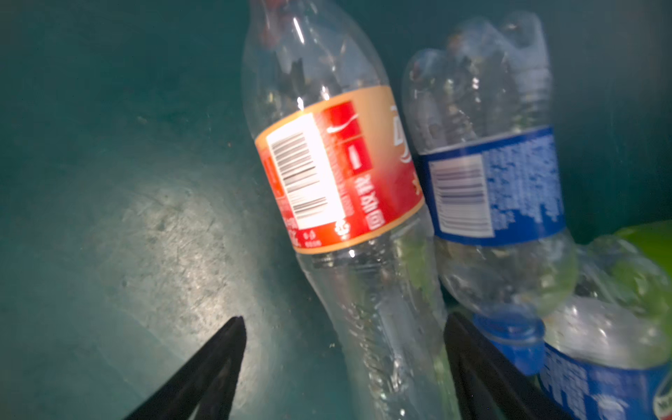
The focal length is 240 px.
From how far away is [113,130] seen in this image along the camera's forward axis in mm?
117

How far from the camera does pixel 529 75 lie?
0.100m

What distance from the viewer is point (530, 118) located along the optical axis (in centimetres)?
9.8

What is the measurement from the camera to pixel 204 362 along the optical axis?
71mm

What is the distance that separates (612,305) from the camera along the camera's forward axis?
0.120 m

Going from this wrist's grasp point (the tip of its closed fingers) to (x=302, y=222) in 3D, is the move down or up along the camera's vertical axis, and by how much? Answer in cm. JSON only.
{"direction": "up", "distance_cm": 4.1}

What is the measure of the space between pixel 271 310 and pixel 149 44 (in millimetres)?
145

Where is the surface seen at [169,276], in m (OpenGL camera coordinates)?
(-0.089, -0.040, -0.125)

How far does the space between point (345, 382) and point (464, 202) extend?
0.124 m

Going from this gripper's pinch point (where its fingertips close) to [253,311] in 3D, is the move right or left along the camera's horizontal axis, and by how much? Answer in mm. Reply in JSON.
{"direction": "left", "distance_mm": 47}

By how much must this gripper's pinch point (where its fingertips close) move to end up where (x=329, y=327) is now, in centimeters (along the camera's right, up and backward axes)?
(-0.3, -2.4, -4.8)

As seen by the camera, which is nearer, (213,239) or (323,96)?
(323,96)

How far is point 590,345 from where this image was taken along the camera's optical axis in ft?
0.391

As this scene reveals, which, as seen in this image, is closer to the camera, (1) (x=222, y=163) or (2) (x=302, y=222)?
(2) (x=302, y=222)

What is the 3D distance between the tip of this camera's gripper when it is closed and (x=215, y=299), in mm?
75

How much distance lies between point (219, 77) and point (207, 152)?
0.123 ft

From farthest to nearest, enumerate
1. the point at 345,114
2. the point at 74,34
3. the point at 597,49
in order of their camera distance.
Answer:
the point at 597,49 > the point at 74,34 > the point at 345,114

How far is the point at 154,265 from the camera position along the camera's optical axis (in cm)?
12.3

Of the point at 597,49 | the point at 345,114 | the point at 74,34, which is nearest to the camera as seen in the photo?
the point at 345,114

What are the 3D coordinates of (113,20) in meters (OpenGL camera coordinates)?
(-0.109, 0.080, -0.114)

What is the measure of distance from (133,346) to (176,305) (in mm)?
28

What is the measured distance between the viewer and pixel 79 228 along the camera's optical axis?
11.6 centimetres

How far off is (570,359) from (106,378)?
0.241 meters

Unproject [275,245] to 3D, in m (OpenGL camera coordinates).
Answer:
(-0.035, -0.026, -0.134)

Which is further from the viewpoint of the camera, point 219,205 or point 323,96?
point 219,205

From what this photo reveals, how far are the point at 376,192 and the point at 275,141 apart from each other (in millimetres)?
43

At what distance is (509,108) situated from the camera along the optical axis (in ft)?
0.321
